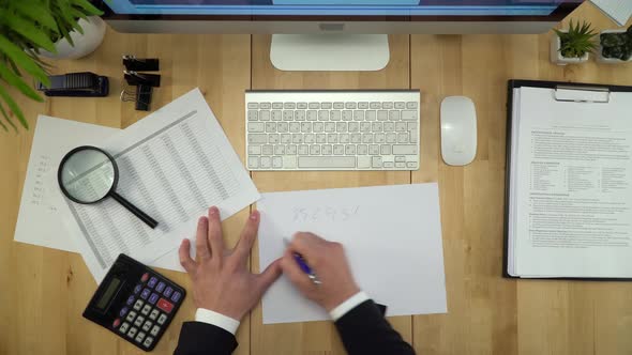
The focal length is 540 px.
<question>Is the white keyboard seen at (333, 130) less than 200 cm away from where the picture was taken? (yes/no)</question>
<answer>Yes.</answer>
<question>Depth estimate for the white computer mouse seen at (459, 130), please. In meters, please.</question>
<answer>Roughly 0.870 m.</answer>
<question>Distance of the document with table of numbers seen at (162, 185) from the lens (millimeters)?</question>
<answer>Roughly 875 mm.</answer>
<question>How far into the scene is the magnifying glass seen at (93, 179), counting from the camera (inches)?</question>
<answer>Roughly 34.2 in.</answer>
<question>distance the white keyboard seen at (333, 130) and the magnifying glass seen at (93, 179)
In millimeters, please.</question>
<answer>Roughly 394 mm.</answer>
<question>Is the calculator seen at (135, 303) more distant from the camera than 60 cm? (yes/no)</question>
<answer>Yes.</answer>
